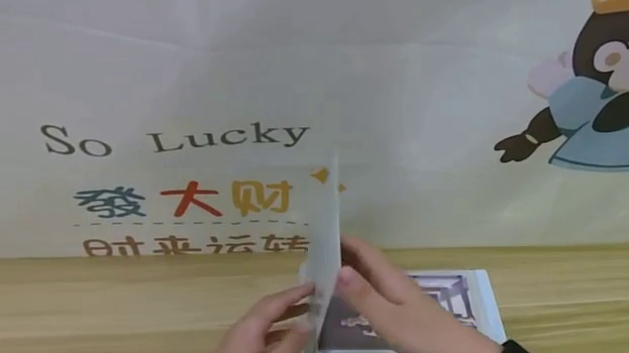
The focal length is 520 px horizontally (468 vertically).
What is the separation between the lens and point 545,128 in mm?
476

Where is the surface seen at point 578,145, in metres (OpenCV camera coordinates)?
(0.273, -0.038, 0.505)

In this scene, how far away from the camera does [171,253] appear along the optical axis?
666 millimetres

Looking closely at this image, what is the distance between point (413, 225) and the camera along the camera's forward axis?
2.076 ft

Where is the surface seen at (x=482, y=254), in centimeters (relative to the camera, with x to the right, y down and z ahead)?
(21.9, 11.5, 65.6)

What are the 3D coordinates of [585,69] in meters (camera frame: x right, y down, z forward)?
(0.230, -0.104, 0.417)

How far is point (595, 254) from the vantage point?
0.652 meters

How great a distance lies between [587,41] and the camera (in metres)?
0.401

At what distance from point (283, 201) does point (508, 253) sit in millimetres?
305

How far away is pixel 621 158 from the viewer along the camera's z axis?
524 mm

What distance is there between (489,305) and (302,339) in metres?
0.261

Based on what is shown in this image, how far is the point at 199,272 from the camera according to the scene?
0.658 meters

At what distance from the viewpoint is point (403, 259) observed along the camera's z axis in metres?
0.660

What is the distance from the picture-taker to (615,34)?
389 millimetres

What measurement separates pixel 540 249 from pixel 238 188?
15.88 inches
